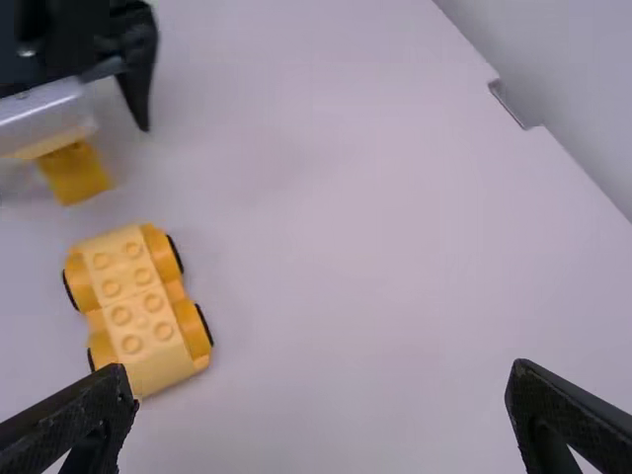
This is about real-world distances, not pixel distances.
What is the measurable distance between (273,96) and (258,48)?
0.056m

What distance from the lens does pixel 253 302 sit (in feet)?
0.833

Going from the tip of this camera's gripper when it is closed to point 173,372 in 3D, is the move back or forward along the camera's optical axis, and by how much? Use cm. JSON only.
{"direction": "forward", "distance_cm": 10.4}

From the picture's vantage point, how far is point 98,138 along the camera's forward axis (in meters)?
0.273

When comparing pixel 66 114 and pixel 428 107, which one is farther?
pixel 428 107

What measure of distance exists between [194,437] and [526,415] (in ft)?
0.615

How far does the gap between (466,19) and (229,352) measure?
0.458 m

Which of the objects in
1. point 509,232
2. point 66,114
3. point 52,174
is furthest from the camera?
point 509,232

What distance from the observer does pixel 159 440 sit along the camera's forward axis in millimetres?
210

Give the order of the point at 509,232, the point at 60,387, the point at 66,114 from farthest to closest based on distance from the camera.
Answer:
the point at 509,232
the point at 60,387
the point at 66,114

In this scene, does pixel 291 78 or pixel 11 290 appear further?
pixel 291 78

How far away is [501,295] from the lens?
1.001 ft

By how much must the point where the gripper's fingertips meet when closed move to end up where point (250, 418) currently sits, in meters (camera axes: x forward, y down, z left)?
(0.131, 0.069, 0.040)

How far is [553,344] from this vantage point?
0.299 meters

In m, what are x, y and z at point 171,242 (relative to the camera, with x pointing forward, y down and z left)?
(0.234, 0.000, 0.088)

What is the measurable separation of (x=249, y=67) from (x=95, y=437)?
318mm

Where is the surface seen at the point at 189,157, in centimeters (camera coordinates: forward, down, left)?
(28.5, -6.2, 9.4)

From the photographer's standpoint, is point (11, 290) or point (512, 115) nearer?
point (11, 290)

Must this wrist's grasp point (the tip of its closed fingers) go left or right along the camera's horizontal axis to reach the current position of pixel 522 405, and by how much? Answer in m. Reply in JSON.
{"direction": "right", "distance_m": 0.046}

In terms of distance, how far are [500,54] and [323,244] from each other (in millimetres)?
336

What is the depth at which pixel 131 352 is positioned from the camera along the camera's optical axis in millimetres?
190

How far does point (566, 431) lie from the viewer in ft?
0.238

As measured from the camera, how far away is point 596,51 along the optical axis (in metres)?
0.367

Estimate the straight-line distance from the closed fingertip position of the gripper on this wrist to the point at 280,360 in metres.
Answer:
0.156

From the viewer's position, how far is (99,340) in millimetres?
197

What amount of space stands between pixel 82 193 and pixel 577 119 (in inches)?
18.21

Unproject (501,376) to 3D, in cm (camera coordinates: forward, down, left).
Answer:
(27.7, 9.7, -13.2)
